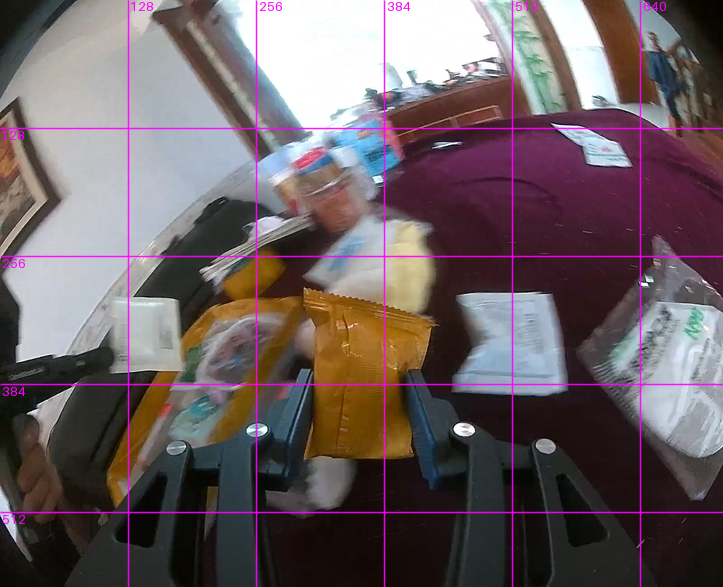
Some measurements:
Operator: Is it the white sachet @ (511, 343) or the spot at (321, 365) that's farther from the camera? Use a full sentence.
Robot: Measured from the camera, the farther of the white sachet @ (511, 343) and the spot at (321, 365) is the white sachet @ (511, 343).
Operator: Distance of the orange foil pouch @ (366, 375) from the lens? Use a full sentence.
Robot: The picture puts the orange foil pouch @ (366, 375) at a depth of 0.111 meters.
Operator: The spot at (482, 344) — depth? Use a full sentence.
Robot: The spot at (482, 344) is at a depth of 0.164 meters.
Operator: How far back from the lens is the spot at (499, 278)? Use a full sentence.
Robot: Along the camera's viewing axis, the spot at (499, 278) is 0.209 meters out.
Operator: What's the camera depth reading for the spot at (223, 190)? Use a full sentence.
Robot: By my estimate, the spot at (223, 190) is 1.492 meters from the camera.
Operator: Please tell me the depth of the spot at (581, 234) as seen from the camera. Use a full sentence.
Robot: The distance between the lens and the spot at (581, 234) is 0.189 meters.
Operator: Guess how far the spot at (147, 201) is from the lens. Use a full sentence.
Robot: The camera is separated from the spot at (147, 201) by 1.121 meters.
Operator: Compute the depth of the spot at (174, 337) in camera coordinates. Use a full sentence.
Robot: In this image, the depth of the spot at (174, 337) is roughly 0.236 meters.
